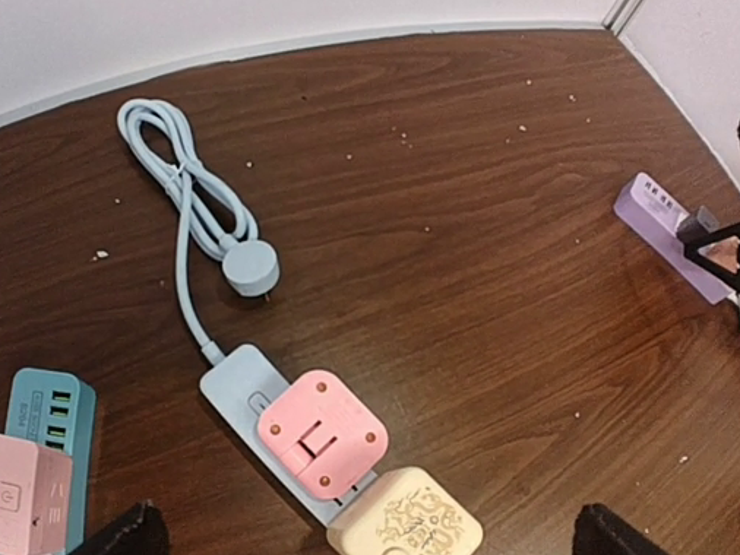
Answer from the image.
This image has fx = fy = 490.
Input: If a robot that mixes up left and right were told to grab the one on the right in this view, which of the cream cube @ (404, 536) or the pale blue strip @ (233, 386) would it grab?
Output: the pale blue strip
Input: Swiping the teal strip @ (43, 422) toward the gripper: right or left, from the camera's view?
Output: right
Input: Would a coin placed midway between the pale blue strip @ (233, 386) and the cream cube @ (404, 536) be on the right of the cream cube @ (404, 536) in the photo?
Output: no
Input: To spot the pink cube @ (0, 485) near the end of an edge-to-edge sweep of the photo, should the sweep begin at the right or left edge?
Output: right
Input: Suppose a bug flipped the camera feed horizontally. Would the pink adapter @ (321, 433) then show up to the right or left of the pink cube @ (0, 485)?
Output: left
